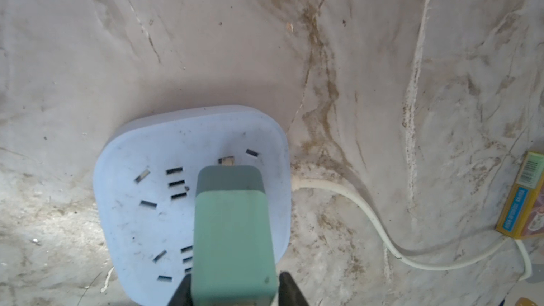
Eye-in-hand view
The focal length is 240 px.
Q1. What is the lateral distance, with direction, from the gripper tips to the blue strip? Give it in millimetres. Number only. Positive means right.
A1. 296

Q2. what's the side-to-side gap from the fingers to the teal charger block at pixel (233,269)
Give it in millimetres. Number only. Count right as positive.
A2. -2

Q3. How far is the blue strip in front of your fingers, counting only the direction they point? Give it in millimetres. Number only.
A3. 148

